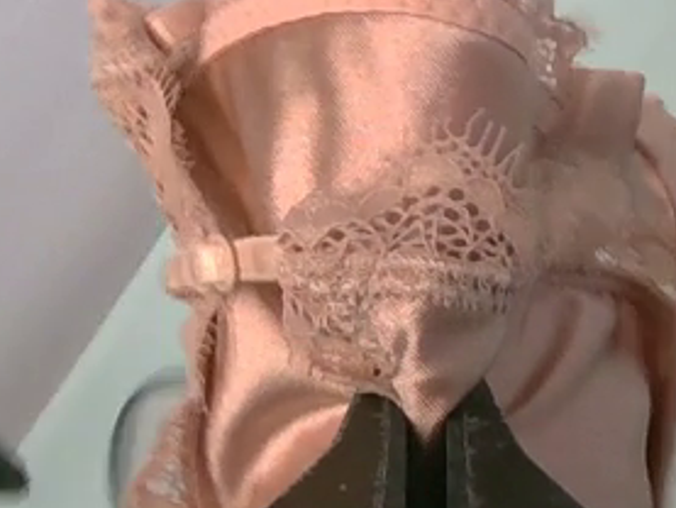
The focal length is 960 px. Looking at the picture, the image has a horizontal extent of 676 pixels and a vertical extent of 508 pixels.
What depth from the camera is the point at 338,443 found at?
0.346 feet

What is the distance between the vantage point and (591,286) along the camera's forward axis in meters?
0.148

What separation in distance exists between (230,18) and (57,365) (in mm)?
866

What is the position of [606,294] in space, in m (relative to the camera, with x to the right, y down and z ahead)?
(0.042, 0.006, 0.149)

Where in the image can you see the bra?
(381, 206)

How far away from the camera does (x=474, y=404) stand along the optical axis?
4.62 inches

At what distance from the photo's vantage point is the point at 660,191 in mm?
157

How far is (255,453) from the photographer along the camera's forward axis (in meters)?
0.143

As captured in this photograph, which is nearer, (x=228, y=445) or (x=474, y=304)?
(x=474, y=304)

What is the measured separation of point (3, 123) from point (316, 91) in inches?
31.84

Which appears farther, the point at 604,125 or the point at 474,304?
the point at 604,125

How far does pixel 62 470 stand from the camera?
794mm

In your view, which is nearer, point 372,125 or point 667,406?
point 372,125

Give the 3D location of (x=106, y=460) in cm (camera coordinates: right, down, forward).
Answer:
(-18.4, 16.2, 77.0)

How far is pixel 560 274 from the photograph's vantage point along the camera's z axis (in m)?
0.144

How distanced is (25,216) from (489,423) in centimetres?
86.6

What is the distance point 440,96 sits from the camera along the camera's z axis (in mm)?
132

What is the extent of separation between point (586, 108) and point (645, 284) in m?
0.030
